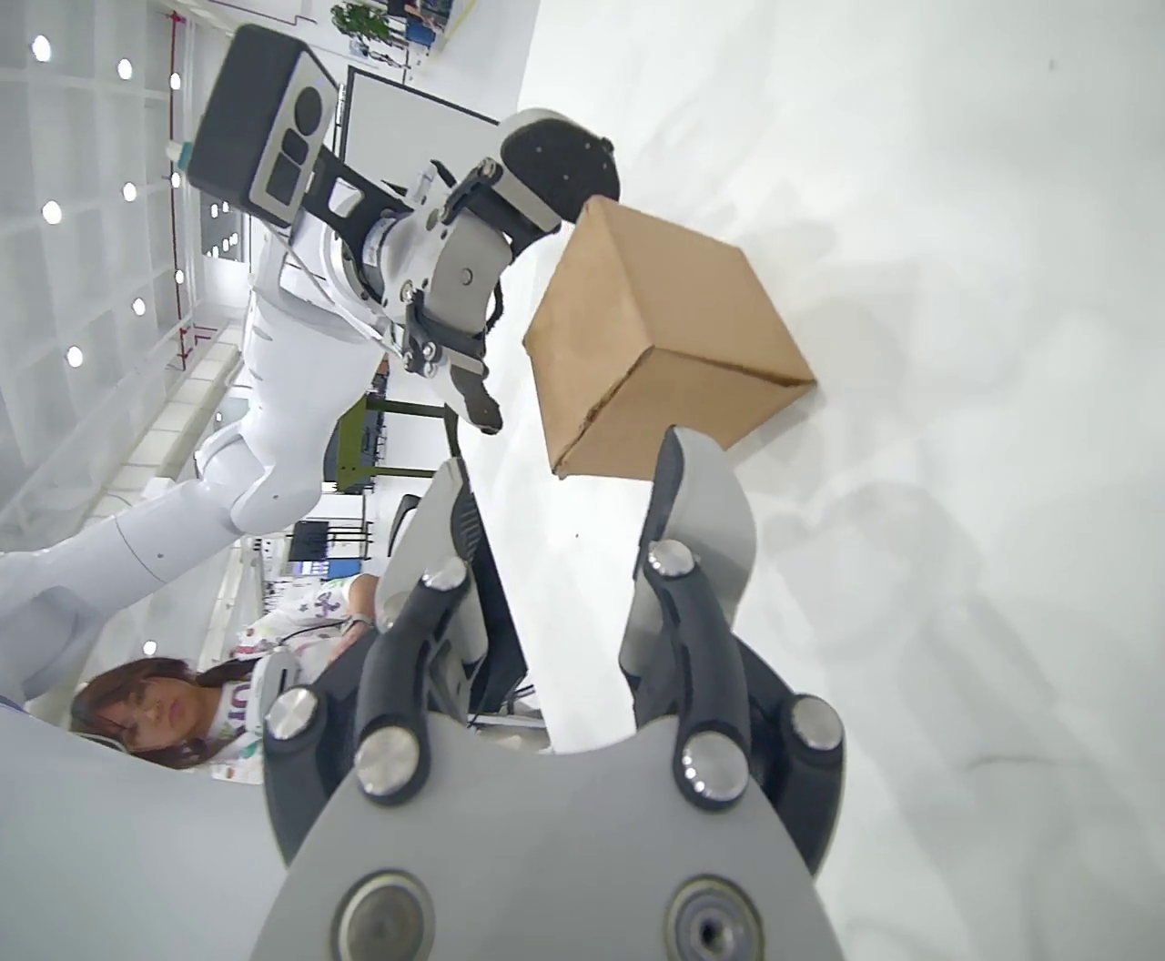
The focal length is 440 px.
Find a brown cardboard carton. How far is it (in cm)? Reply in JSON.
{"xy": [653, 328], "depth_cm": 14.2}
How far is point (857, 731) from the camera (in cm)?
14.7
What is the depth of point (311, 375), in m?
0.368
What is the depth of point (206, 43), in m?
4.412
